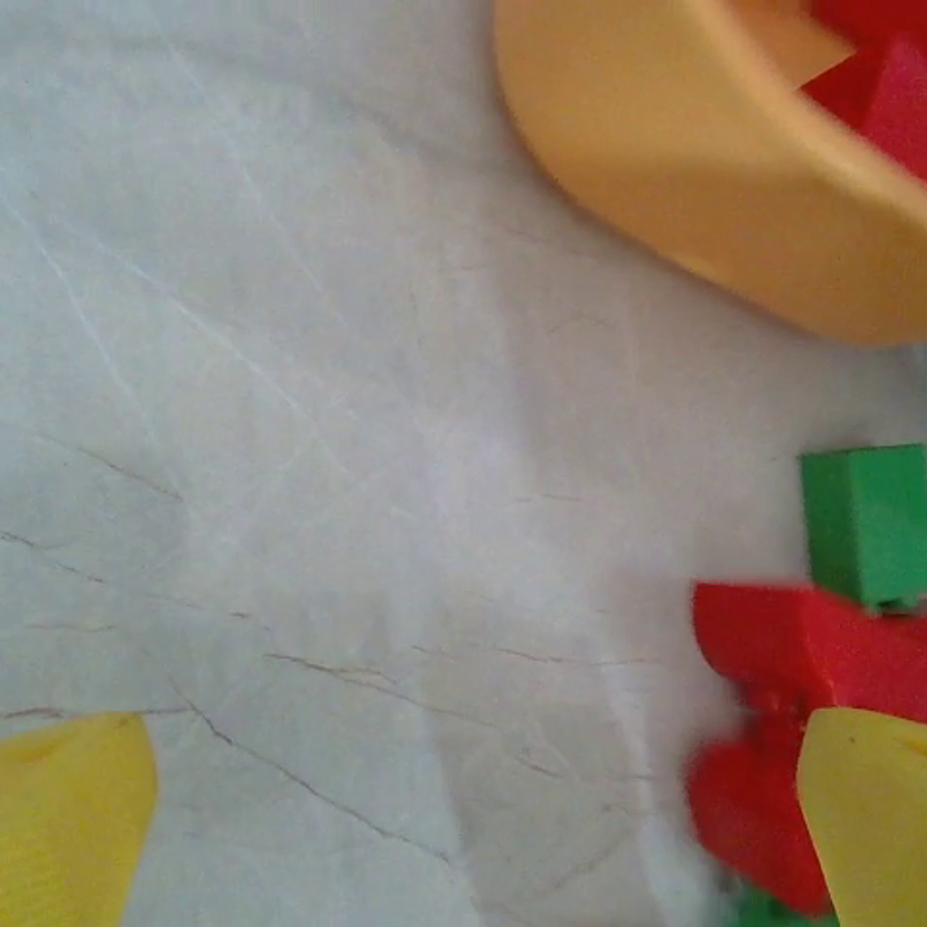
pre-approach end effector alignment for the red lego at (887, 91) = right 0.091 m and up 0.074 m
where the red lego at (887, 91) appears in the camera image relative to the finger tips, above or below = above
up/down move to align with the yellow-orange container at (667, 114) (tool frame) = up 0.070 m
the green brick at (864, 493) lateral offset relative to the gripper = right 0.097 m
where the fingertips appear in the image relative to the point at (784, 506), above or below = below
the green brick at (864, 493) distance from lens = 0.186 m
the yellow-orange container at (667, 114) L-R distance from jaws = right 0.031 m
